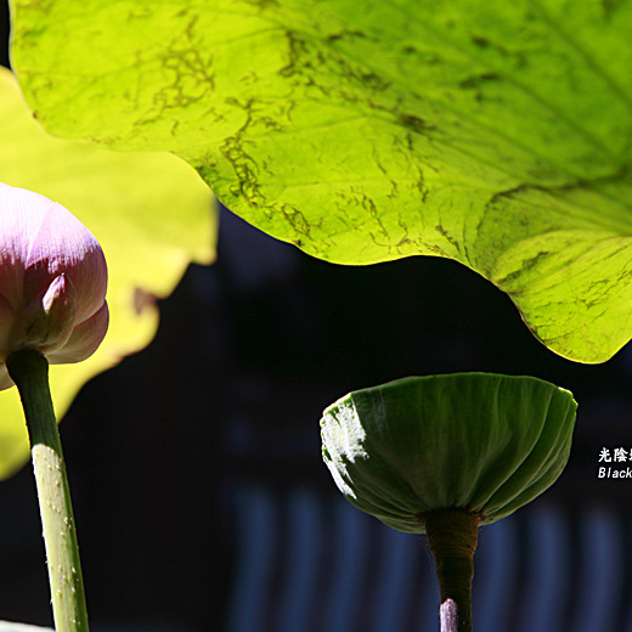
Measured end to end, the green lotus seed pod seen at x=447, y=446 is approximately 9.8 centimetres.
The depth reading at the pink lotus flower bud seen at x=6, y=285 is 45.7 centimetres.
